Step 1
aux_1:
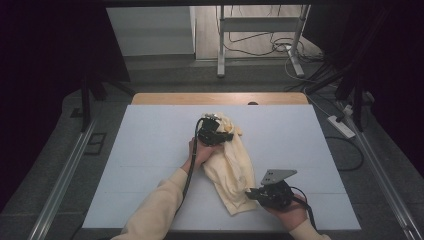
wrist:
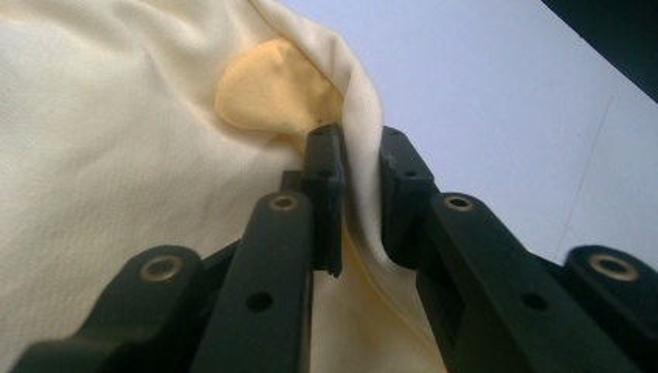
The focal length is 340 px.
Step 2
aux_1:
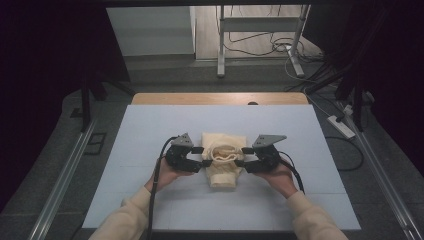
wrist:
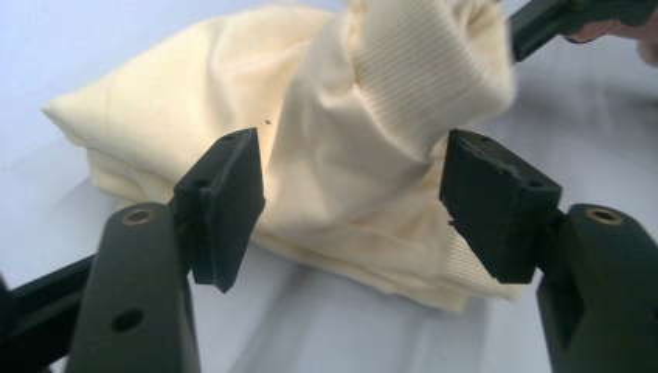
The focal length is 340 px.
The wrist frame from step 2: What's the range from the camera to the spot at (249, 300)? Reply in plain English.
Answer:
The spot at (249, 300) appears at a camera distance of 15.3 centimeters.
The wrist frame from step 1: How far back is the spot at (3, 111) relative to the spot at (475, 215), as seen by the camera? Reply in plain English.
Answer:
Relative to the spot at (475, 215), the spot at (3, 111) is further back by 3.2 centimeters.
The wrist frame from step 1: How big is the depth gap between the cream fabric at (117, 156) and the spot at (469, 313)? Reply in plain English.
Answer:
The extra depth of the cream fabric at (117, 156) over the spot at (469, 313) is 5.4 centimeters.
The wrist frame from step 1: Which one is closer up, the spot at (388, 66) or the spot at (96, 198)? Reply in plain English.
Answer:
Comparing how far the spot at (388, 66) and the spot at (96, 198) are from the camera, the nearer is the spot at (96, 198).
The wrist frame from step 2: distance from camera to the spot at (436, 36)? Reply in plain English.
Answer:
The camera sees the spot at (436, 36) at a depth of 8.8 centimeters.
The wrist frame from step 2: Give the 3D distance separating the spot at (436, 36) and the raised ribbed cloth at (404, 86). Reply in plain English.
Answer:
From the spot at (436, 36) to the raised ribbed cloth at (404, 86) it is 1.5 centimeters.
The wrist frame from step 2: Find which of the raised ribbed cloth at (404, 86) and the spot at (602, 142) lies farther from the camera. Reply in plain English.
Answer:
Given the raised ribbed cloth at (404, 86) and the spot at (602, 142), the farther one from the lens is the spot at (602, 142).
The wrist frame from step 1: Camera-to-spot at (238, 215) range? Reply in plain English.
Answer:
The depth of the spot at (238, 215) is 11.9 centimeters.
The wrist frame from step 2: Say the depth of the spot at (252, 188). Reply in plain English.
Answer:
The depth at the spot at (252, 188) is 10.3 centimeters.
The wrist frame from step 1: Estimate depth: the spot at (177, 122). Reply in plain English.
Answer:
The depth of the spot at (177, 122) is 11.8 centimeters.
